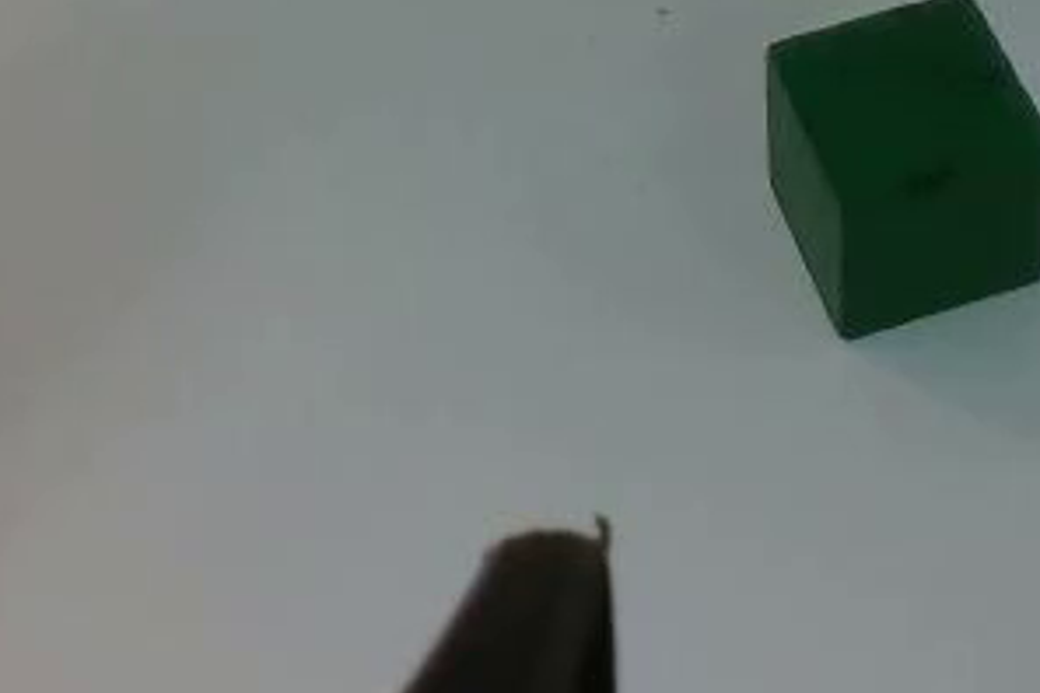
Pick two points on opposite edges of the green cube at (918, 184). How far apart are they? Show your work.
Physical span ≈ 6.7 cm
Opposite edges: (868, 17), (955, 306)
Apparent span = √((955 − 868)² + (306 − 17)²) = 302 px
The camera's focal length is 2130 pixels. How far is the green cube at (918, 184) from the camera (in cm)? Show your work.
Distance from the camera = focal length × physical span ÷ apparent span = 2130 × 6.7 ÷ 302 = 47.3 cm
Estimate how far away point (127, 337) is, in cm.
48.0
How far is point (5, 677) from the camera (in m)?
0.43
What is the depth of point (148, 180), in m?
0.51
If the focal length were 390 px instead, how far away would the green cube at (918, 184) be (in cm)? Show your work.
Distance from the camera = focal length × physical span ÷ apparent span = 390 × 6.7 ÷ 302 = 8.7 cm
